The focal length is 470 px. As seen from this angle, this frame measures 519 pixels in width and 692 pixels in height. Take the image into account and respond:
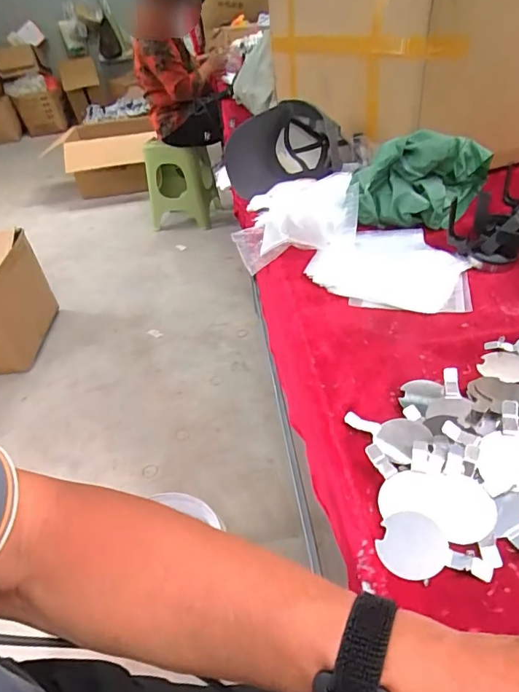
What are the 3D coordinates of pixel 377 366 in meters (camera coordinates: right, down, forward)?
(0.138, 0.024, 0.544)

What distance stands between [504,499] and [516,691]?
20.9 cm

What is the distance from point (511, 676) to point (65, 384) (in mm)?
1706

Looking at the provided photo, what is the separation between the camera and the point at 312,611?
22.7cm

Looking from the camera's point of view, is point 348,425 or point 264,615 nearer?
point 264,615

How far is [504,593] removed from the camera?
33.5 cm

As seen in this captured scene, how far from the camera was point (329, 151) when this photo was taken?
1.103 metres

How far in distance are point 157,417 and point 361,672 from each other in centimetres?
144.2

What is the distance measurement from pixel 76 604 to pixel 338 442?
0.901ft

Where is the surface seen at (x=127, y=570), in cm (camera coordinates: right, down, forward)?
(-6.8, 11.7, 24.5)

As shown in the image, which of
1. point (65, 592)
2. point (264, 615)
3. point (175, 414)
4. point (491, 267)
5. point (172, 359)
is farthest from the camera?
point (172, 359)

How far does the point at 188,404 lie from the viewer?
5.287 ft

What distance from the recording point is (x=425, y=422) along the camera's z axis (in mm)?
451

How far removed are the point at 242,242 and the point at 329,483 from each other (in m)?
0.531

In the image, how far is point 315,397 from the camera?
1.697 feet

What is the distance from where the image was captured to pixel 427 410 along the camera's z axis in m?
0.466

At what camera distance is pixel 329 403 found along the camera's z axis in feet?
1.642

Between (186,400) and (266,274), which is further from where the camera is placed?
(186,400)

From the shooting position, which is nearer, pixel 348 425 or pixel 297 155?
pixel 348 425

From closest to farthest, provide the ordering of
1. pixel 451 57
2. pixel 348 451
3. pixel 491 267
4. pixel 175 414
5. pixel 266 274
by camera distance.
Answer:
pixel 348 451 → pixel 491 267 → pixel 266 274 → pixel 451 57 → pixel 175 414

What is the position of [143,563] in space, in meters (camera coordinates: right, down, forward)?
(-0.061, 0.115, 0.248)

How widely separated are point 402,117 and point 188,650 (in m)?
1.062

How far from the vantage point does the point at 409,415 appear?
46.5cm
